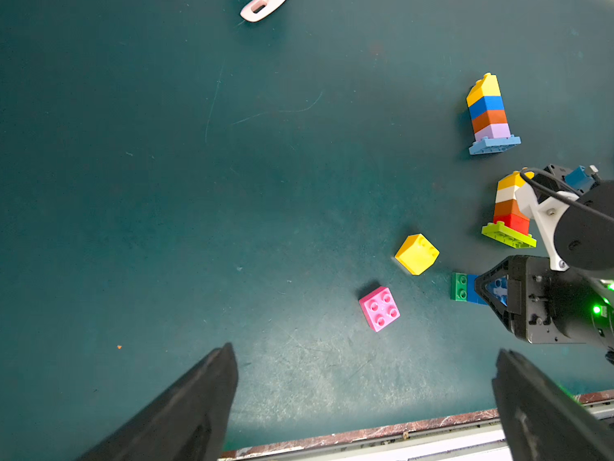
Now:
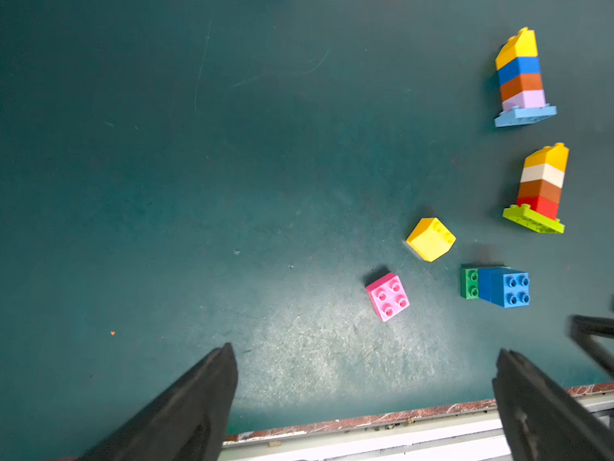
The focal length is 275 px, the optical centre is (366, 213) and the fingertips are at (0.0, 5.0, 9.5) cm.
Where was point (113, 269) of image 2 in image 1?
[123, 285]
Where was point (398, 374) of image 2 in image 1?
[392, 386]
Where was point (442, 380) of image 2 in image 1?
[434, 391]
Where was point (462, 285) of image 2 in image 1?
[452, 288]
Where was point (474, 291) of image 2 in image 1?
[463, 294]
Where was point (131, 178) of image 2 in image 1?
[144, 201]
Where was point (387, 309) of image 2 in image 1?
[379, 320]
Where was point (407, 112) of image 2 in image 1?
[392, 142]
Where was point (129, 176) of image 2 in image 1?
[142, 199]
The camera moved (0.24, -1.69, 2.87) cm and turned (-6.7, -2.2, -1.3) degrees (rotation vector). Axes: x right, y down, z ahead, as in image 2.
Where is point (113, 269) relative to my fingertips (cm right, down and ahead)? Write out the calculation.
Same point in image 1: (123, 285)
Lens distortion: small
Without the rotation = (123, 285) rotated by (6.7, 2.2, 1.3) degrees = (145, 245)
Parallax in x = 145 − 113 = 32 px
Pixels from centre = 145 − 366 = -221 px
Depth = (focal length × move right − pixels from centre × move ahead) ÷ parallax = (275 × 0.24 − (-221) × 2.87) ÷ 32 = (66 − (-634.27)) ÷ 32 = 700.27 ÷ 32 = 21.9 cm
Right of the camera ≈ -20.3 cm
Down from the camera ≈ 4.3 cm
From the fingertips = (right, down, depth) − fingertips = (-20.3, 4.3, 21.9) − (0.0, 5.0, 9.5) = (-20.3, -0.7, 12.4) cm
Between the fingers? no
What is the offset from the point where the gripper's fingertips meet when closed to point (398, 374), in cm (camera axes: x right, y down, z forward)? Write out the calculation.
Same point in image 1: (392, 386)
Lens distortion: small
Without the rotation = (392, 386) rotated by (6.7, 2.2, 1.3) degrees = (397, 345)
Parallax in y = 345 − 374 = -29 px
Pixels from centre = 345 − 213 = 132 px
Depth = (focal length × move down − pixels from centre × move ahead) ÷ parallax = (275 × (-1.69) − 132 × 2.87) ÷ (-29) = (-464.75 − 378.84) ÷ (-29) = -843.59 ÷ (-29) = 29.1 cm
Right of the camera ≈ 3.4 cm
Down from the camera ≈ 16.1 cm
From the fingertips = (right, down, depth) − fingertips = (3.4, 16.1, 29.1) − (0.0, 5.0, 9.5) = (3.4, 11.1, 19.6) cm
Between the fingers? no
